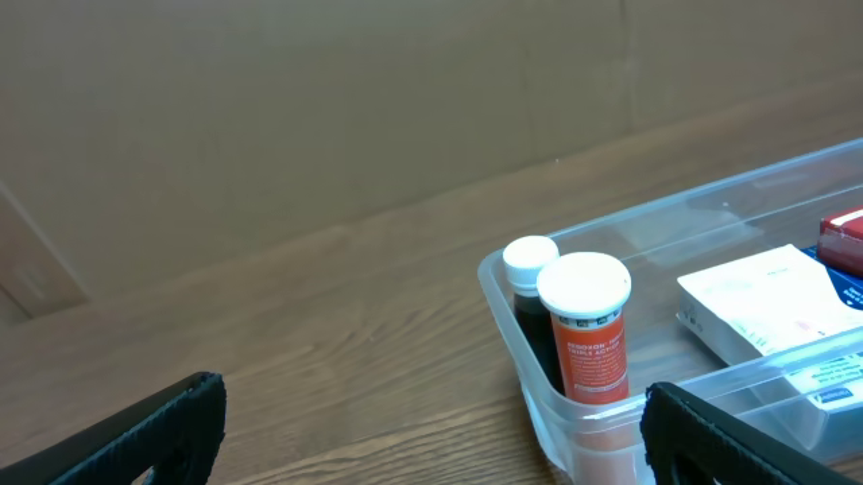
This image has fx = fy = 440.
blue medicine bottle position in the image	Not in view
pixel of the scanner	Not in this picture
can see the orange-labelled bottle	Yep
